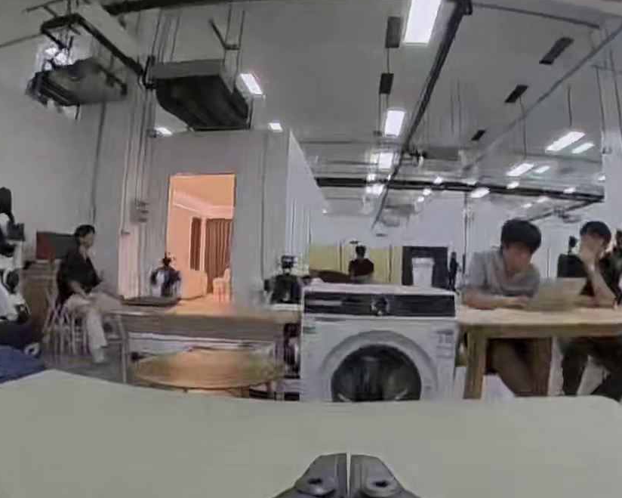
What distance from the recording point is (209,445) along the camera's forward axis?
0.778 meters

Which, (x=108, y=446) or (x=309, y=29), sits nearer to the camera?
(x=108, y=446)

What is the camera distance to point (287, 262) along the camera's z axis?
3.133 meters

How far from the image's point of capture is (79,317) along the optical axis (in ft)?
12.494

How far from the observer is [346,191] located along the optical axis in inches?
370.37

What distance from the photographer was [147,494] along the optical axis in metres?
0.559

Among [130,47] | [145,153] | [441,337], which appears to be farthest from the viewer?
[145,153]

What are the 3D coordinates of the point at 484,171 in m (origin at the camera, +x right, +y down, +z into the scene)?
(3.935, -1.810, 9.153)

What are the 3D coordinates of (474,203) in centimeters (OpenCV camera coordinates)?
(357.4, -102.4, 894.7)

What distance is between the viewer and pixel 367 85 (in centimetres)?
936.5

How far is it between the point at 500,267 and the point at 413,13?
286.3cm

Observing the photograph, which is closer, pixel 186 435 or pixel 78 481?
pixel 78 481

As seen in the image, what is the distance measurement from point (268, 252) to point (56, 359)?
372.4 centimetres

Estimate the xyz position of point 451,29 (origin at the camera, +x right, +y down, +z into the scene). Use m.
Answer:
(1.541, -2.497, 4.287)

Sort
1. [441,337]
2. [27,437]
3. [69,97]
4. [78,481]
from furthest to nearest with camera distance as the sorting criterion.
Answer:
[69,97] > [441,337] > [27,437] > [78,481]

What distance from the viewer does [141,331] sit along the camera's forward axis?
1.786 meters

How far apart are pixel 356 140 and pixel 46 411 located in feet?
30.427

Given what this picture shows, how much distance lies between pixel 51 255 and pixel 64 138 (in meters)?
1.880

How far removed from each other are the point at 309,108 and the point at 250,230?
13.782 feet

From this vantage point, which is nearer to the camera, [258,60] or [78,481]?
[78,481]

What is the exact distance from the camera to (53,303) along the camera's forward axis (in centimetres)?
432.9

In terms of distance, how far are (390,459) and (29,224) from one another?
5.883 metres

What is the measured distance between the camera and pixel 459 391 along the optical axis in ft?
5.058
